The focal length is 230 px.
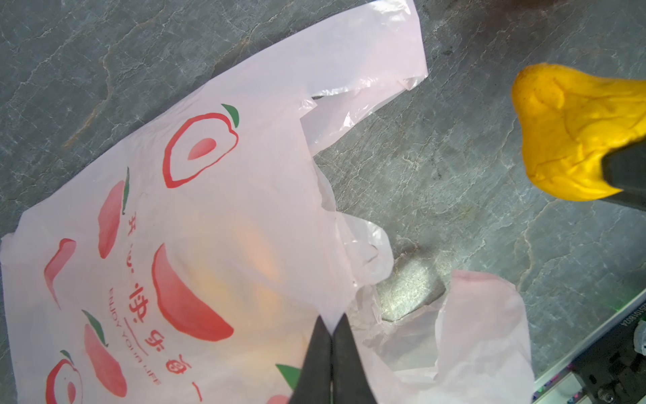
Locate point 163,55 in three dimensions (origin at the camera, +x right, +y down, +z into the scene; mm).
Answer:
(-194, -162, 271)

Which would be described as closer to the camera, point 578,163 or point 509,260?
point 578,163

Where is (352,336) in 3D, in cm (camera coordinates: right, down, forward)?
(0.9, 4.5, 7.9)

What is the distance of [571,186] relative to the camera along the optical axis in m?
0.13

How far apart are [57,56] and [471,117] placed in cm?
50.2

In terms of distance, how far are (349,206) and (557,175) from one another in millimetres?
173

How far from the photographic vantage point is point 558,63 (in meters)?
0.28

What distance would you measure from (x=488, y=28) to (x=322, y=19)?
20.8cm

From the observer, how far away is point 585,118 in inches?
5.09

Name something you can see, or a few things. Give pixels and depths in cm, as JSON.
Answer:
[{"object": "yellow pear-shaped fruit", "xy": [573, 133], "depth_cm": 13.1}]

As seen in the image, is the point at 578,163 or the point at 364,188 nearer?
the point at 578,163

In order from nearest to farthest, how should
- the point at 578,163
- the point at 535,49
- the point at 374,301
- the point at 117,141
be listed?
the point at 578,163
the point at 374,301
the point at 117,141
the point at 535,49

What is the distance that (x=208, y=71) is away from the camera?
0.890 ft

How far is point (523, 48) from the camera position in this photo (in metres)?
0.28

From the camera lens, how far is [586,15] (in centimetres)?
28.9

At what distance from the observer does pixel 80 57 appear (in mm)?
269

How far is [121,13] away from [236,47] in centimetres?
14.5

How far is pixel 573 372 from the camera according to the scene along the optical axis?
25.7 centimetres
